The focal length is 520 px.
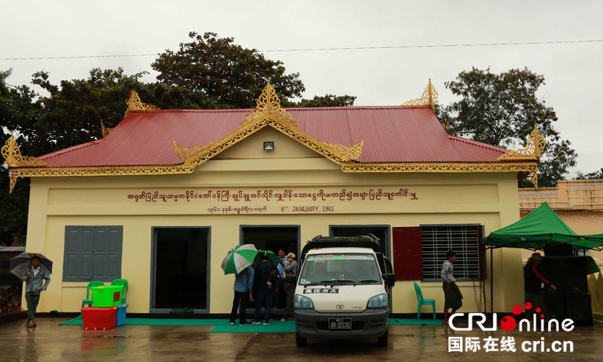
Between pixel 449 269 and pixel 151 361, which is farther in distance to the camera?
pixel 449 269

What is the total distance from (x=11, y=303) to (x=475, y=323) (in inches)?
488

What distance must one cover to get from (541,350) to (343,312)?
3.86 meters

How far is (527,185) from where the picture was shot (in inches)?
1373

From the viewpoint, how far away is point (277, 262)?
13312 millimetres

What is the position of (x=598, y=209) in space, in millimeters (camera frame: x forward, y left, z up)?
(24422, -13964, -1334)

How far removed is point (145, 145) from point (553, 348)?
12227 mm

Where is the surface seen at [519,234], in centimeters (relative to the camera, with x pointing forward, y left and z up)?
(1216, -511, -124)

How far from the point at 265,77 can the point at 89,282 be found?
17619mm

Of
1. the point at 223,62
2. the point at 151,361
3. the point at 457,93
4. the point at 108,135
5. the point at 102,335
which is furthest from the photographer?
the point at 457,93

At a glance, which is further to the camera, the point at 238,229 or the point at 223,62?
the point at 223,62

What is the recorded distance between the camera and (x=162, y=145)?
16.0 meters

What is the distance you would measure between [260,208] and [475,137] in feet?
82.7

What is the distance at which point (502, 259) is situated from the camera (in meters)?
13.9

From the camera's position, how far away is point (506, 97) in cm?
3403

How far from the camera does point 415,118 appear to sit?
56.8ft

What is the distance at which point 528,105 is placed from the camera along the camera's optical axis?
33.7 metres

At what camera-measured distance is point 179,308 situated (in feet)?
47.5

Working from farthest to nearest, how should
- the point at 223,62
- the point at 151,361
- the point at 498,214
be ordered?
the point at 223,62, the point at 498,214, the point at 151,361

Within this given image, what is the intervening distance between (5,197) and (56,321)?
672 centimetres

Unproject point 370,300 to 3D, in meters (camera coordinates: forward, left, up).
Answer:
(9.45, -1.26, -2.18)

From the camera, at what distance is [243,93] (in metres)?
28.0

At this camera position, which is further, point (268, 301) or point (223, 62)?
point (223, 62)
